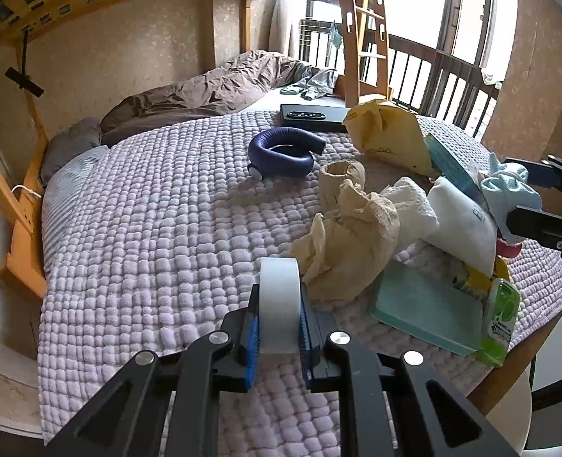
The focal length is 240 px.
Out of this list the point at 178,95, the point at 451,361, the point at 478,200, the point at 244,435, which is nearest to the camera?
the point at 244,435

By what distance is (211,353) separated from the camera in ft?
0.208

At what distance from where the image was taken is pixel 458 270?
154 mm

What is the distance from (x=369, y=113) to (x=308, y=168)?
9.3 centimetres

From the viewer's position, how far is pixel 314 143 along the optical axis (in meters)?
0.222

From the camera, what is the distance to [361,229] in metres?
0.125

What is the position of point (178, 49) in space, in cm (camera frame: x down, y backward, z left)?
(-179.1, -172.9, 99.6)

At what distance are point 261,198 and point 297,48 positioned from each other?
2.814 m

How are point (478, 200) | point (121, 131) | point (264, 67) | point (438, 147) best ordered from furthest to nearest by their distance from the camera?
point (264, 67) → point (121, 131) → point (438, 147) → point (478, 200)

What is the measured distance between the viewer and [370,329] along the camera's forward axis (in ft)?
0.453

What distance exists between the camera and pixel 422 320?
125 mm

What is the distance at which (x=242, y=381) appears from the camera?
5.9 centimetres

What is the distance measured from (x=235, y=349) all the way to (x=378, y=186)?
213mm

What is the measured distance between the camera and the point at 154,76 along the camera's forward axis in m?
1.750

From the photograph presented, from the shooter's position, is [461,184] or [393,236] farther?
[461,184]

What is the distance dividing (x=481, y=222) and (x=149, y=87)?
8.460ft

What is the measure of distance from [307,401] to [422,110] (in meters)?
2.434

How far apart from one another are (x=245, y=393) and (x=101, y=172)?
304 mm

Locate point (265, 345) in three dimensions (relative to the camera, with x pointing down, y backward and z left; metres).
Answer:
(0.046, -0.087, 0.006)

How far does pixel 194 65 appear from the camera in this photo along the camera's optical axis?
1.993m

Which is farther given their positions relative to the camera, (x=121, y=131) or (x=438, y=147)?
(x=121, y=131)

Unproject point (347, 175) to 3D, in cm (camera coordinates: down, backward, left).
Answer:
(-3.6, -15.7, -4.5)
